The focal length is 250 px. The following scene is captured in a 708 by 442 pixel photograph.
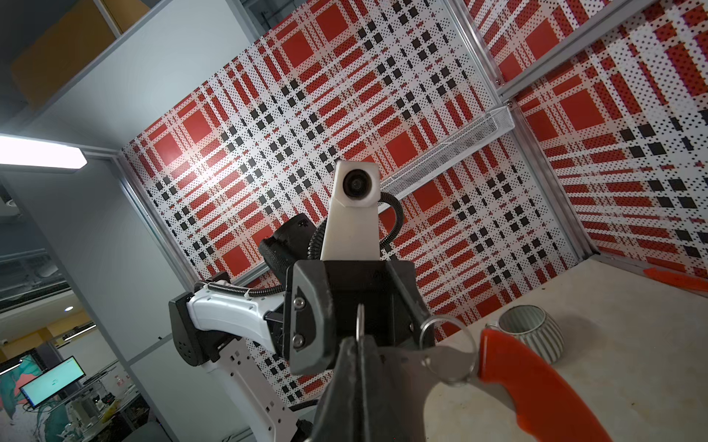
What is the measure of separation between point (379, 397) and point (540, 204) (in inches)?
31.76

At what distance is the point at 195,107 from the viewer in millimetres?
730

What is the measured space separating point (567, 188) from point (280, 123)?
2.597 feet

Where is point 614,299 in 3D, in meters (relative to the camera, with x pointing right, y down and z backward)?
(0.510, 0.156, -0.492)

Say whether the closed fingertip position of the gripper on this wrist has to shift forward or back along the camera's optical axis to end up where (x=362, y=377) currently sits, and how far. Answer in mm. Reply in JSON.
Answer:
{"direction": "back", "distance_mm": 23}

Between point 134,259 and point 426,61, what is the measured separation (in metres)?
1.067

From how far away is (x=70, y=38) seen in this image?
120.3 centimetres

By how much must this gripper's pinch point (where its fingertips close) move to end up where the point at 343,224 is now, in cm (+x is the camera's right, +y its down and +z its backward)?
(-1.0, -4.4, -9.6)

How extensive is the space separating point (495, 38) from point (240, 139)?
71.2cm

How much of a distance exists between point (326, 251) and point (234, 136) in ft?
2.255

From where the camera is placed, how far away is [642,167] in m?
0.448

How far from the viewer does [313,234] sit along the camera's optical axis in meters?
0.267

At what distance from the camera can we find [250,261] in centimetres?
76.9

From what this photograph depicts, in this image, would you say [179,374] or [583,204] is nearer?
[583,204]

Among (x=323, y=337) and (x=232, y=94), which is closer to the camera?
(x=323, y=337)

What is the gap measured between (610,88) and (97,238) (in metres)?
1.362

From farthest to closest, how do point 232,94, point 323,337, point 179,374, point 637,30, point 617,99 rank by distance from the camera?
point 179,374, point 232,94, point 617,99, point 637,30, point 323,337

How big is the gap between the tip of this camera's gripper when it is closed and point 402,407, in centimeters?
3.1

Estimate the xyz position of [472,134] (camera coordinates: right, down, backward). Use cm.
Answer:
(29.7, -19.9, -64.5)

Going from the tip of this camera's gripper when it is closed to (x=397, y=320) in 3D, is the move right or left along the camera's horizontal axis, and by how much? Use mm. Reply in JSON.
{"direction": "right", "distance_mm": 28}

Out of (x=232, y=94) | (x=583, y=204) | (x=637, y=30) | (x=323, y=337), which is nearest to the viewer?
(x=323, y=337)

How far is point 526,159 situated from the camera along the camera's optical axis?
669 millimetres

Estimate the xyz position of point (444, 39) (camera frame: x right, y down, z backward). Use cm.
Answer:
(23.0, -44.1, -66.1)

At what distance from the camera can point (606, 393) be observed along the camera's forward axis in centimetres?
37.0

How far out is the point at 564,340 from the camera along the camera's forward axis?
0.478 meters

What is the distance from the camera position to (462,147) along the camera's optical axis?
0.652m
